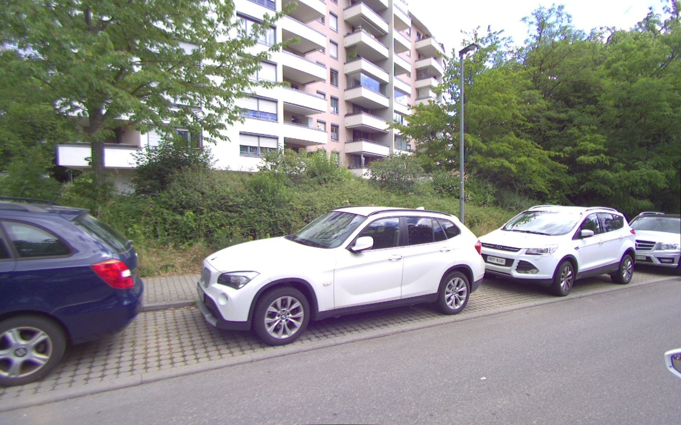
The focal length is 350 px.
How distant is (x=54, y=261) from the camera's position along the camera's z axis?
3139 millimetres

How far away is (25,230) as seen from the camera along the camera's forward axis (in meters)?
3.09

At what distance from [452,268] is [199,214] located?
560cm

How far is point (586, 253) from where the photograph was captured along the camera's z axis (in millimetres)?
7220

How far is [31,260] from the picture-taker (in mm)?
3052

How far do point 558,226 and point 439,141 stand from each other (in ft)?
25.3

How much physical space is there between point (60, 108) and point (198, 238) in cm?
343

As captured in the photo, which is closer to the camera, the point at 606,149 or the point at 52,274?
the point at 52,274

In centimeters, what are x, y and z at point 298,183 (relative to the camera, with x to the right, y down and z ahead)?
(-144, -98, 1120)

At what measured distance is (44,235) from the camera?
3.11 m

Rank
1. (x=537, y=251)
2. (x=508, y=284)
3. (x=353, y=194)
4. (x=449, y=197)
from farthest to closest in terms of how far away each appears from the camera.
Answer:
1. (x=449, y=197)
2. (x=353, y=194)
3. (x=508, y=284)
4. (x=537, y=251)

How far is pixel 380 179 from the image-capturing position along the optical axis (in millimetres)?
12147

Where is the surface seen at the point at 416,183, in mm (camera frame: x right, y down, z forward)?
(2686, -1092, 12751)

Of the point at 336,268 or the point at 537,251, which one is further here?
the point at 537,251

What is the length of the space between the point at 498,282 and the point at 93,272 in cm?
705

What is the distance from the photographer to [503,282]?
754 centimetres

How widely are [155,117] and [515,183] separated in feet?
50.6

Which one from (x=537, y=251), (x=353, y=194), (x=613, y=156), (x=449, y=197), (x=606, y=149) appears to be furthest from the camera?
(x=606, y=149)

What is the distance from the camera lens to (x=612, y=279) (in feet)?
26.6

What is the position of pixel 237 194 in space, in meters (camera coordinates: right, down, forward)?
(-2.54, -0.47, 8.42)

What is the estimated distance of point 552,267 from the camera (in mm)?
6573

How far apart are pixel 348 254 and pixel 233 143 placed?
22.8m

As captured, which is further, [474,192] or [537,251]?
[474,192]
